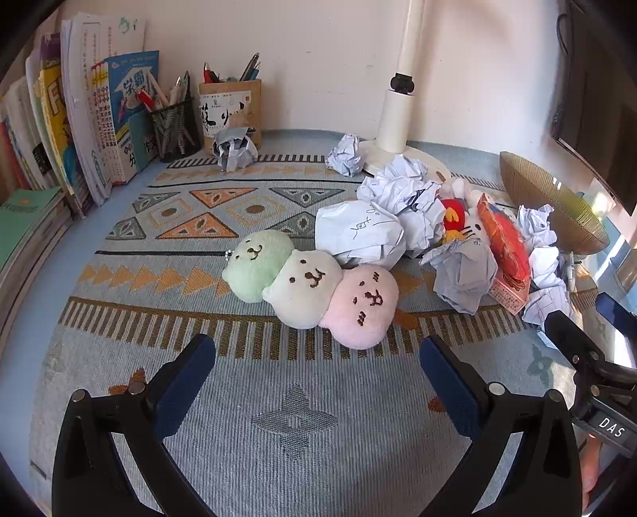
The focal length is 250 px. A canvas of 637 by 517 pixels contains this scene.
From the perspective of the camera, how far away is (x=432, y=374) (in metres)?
0.090

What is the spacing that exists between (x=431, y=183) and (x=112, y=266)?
0.931 feet

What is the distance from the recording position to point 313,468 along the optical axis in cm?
9.3

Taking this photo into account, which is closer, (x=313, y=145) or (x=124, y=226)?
(x=124, y=226)

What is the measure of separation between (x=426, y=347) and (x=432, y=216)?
10.5 cm

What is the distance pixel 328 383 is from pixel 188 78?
0.473m

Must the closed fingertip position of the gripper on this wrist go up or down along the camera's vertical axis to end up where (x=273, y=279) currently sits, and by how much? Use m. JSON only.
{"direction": "up", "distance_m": 0.027}

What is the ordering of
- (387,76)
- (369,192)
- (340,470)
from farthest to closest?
(387,76) > (369,192) > (340,470)

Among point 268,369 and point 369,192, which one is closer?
point 268,369

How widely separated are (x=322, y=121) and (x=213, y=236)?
30.8cm

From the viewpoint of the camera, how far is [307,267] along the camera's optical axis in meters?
0.143

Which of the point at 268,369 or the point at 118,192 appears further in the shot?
the point at 118,192

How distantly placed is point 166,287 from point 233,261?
0.227 ft

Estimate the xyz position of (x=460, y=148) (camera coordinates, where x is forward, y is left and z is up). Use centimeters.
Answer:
(40.4, -30.4, 24.4)

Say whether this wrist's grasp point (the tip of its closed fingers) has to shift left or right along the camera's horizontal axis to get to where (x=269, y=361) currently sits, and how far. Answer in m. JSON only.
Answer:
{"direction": "left", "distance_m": 0.027}

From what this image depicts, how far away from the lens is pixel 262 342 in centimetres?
14.2

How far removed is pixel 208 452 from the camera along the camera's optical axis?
0.092m

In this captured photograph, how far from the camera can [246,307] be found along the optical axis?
6.29 inches

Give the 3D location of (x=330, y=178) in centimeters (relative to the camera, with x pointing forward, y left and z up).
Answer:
(29.5, -1.8, 11.0)

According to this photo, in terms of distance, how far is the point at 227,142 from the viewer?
27.3cm

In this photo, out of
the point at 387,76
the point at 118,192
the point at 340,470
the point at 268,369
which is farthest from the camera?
the point at 387,76

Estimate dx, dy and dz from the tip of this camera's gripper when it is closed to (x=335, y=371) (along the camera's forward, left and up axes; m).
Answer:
(0.002, -0.011, -0.027)

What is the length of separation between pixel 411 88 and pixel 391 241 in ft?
0.973

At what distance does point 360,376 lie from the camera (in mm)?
131

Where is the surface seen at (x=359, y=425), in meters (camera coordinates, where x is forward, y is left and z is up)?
(0.111, -0.024, -0.087)

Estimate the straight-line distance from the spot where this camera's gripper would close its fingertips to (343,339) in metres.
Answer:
0.017

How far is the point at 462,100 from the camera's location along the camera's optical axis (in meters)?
0.329
